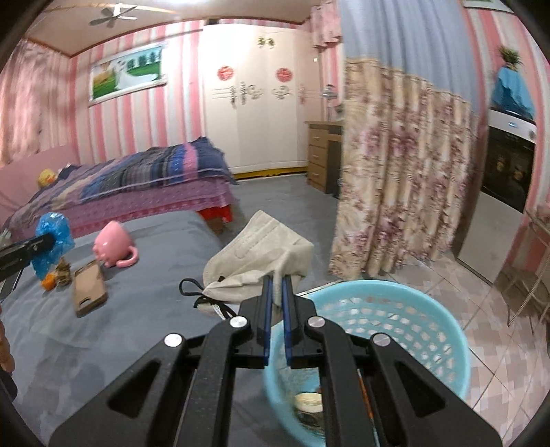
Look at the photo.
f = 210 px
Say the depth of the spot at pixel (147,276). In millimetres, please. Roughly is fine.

309

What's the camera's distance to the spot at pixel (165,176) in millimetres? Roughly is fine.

1099

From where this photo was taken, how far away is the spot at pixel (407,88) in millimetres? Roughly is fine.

567

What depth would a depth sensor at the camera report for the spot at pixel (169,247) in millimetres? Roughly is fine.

385

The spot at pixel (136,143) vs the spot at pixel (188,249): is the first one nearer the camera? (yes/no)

No.

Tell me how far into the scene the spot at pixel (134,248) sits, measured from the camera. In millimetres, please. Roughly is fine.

359

